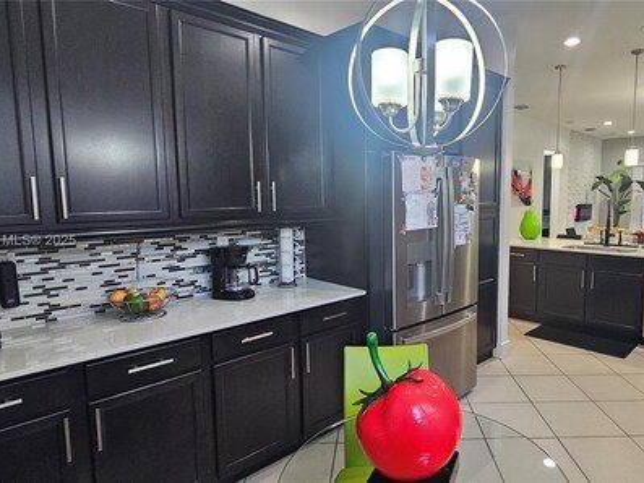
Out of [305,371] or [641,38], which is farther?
[641,38]

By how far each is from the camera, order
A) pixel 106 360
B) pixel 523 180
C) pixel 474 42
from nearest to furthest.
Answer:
pixel 474 42, pixel 106 360, pixel 523 180

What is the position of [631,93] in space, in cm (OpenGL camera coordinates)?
(415, 199, -521)

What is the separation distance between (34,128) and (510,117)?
3.08 m

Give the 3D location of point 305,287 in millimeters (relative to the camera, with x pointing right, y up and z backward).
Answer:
(-83, -291, -2760)

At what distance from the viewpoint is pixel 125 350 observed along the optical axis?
184 cm

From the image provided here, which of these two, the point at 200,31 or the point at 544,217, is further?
the point at 544,217

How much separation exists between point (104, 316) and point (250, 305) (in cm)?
68

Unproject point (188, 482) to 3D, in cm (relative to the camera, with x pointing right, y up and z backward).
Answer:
(-57, -107, -203)

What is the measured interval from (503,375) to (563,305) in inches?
56.3

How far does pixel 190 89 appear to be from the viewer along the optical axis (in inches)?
86.2

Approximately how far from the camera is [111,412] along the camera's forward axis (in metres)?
1.82

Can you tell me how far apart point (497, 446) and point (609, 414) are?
5.23ft

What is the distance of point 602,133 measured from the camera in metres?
8.56

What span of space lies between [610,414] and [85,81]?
3.39 m

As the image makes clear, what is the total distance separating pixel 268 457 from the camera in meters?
2.29

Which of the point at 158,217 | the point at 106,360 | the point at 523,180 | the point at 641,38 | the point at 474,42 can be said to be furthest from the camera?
the point at 523,180

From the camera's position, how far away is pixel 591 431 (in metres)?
2.37

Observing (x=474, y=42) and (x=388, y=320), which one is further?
(x=388, y=320)

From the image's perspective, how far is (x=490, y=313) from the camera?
345 cm

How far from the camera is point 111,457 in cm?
184

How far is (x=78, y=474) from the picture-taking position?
1.78 metres

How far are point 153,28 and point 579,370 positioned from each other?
12.0 ft
